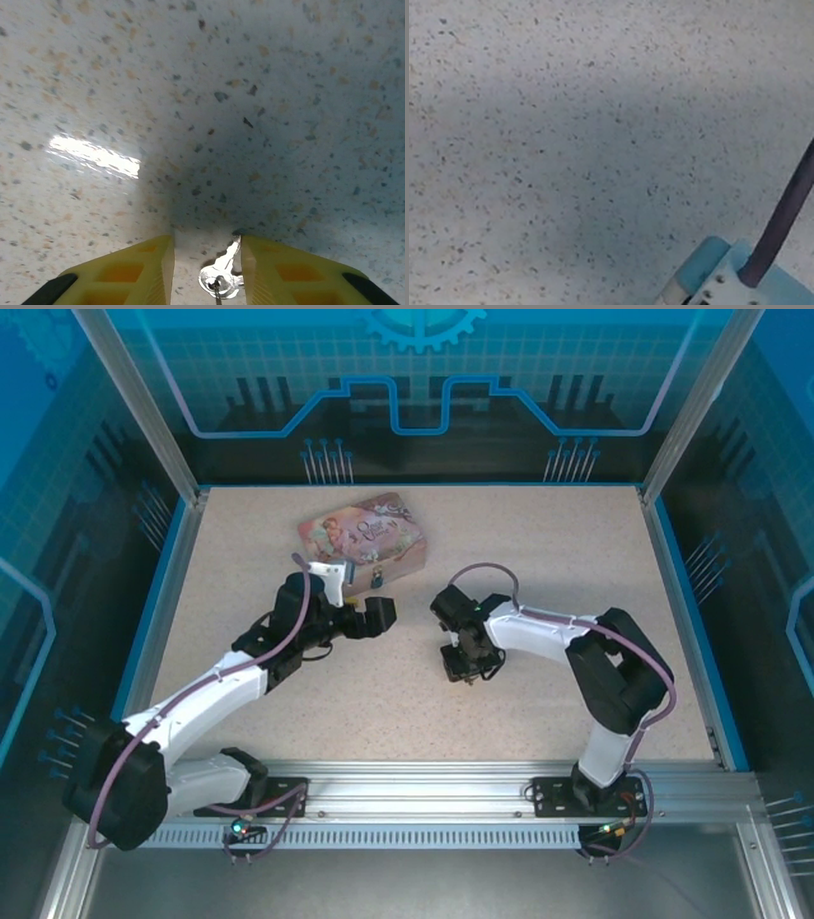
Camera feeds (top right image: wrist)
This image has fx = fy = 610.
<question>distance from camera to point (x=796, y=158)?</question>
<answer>0.533 m</answer>
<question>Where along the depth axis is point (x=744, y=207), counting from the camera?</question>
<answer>0.454 m</answer>
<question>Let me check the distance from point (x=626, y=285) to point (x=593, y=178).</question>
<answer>0.067 m</answer>
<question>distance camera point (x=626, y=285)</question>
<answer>0.347 m</answer>
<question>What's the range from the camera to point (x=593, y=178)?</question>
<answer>0.370 m</answer>
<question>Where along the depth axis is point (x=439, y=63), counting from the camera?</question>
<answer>0.338 m</answer>
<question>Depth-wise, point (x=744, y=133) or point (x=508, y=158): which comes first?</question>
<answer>Point (x=508, y=158)</answer>
